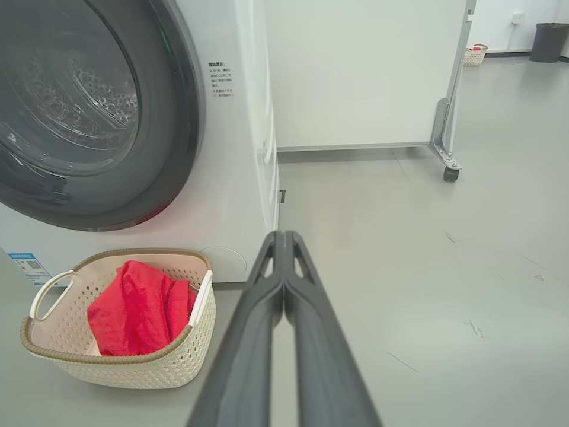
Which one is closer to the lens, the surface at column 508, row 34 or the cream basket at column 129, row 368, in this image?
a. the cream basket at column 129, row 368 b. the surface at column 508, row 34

a

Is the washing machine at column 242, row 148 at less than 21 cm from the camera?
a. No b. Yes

a

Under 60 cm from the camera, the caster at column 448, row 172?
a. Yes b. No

b

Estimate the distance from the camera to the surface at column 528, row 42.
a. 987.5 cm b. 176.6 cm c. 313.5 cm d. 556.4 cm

c

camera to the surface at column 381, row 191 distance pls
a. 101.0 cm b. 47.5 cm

a

